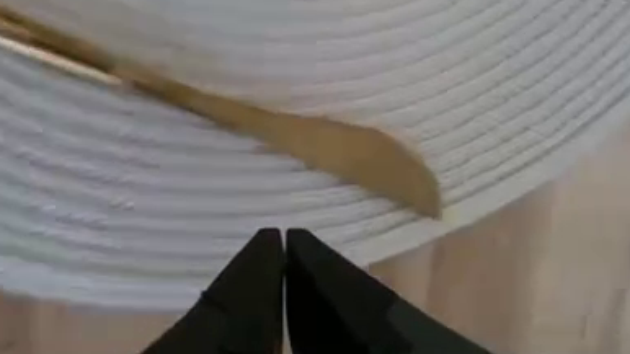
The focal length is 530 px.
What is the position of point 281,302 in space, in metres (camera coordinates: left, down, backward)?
(0.005, 0.018, -0.076)

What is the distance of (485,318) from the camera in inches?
7.16

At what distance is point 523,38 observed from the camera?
0.160 m

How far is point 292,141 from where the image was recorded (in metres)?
0.136

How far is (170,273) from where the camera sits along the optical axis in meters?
0.131

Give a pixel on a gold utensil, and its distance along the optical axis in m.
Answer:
(124, 79), 0.114 m

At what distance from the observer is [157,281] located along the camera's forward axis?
0.130 m

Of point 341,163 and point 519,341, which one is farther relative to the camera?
point 519,341

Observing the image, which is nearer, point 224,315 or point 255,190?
point 224,315

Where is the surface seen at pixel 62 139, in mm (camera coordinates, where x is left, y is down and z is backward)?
(56, -8, -111)

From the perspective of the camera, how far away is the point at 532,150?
0.172 m

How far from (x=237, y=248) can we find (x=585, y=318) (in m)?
0.134

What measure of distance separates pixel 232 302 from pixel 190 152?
0.205 feet

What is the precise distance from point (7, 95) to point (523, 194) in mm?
149

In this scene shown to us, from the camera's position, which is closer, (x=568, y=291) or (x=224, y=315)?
(x=224, y=315)

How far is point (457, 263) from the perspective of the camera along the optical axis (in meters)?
0.171

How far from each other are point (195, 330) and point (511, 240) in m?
0.137

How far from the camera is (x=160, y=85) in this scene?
0.387 feet
